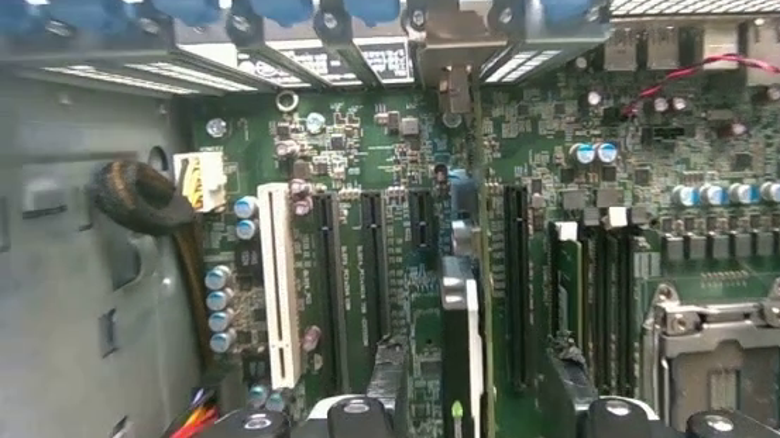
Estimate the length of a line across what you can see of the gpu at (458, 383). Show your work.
True size ≈ 1.3 cm
Endpoints: (441, 384), (481, 383)
Size in the image = √((481 - 441)² + (384 - 383)²) = 40 px
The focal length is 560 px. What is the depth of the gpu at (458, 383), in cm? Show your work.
Depth = focal length · true size / size in the image = 560 · 1.3 / 40 = 18.2 cm
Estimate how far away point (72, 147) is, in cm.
16.6
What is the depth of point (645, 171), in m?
0.24
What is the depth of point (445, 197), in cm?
24.2
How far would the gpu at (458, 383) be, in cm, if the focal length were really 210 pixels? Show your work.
Depth = focal length · true size / size in the image = 210 · 1.3 / 40 = 6.8 cm
